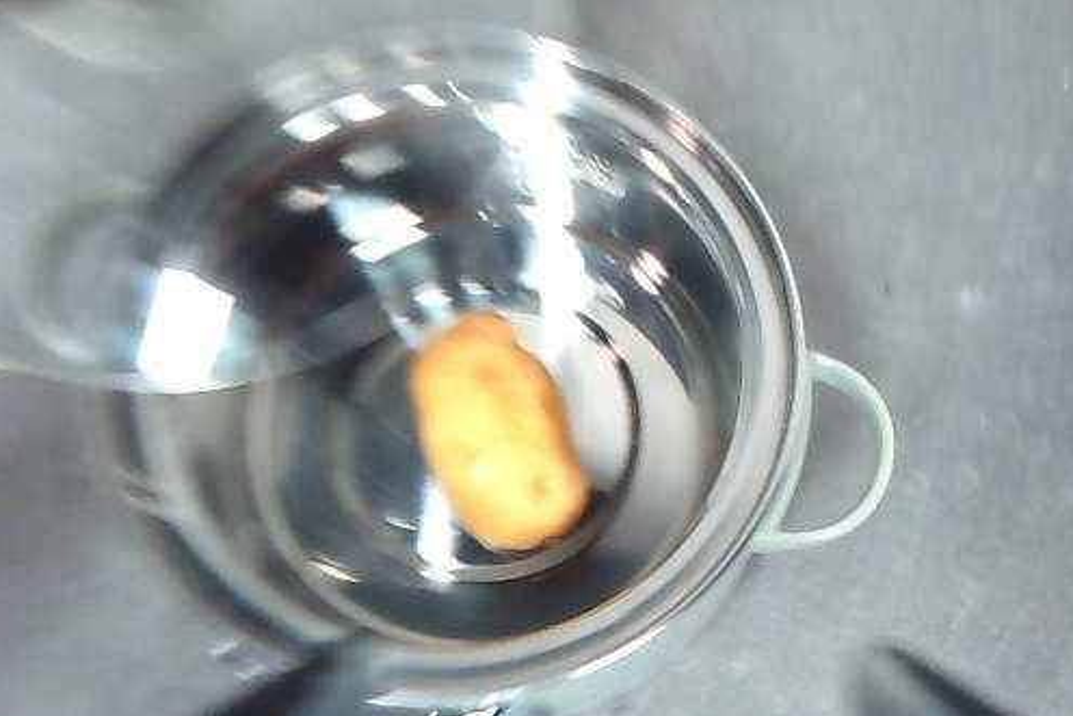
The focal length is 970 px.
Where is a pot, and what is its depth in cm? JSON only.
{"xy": [788, 379], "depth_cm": 32.6}
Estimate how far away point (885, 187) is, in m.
0.494
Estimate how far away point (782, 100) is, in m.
0.506
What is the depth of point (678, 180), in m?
0.338
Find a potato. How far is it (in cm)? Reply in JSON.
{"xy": [496, 429], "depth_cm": 34.8}
